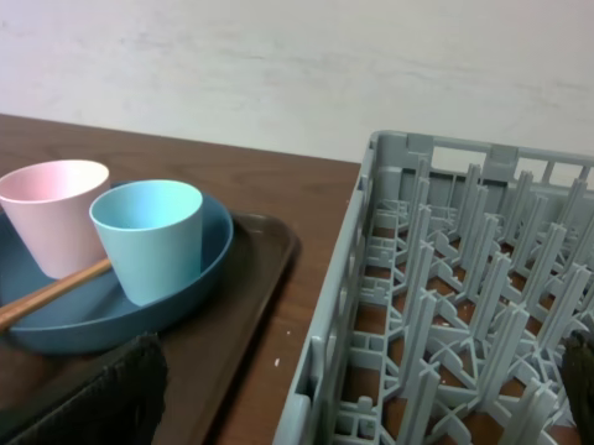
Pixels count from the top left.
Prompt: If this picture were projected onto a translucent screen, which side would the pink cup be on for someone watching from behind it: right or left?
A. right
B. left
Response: A.

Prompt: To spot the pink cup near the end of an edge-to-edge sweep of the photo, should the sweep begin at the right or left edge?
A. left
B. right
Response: B.

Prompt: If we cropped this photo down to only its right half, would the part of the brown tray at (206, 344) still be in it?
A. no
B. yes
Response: A.

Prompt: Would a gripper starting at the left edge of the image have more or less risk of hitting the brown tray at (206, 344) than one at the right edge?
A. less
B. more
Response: B.

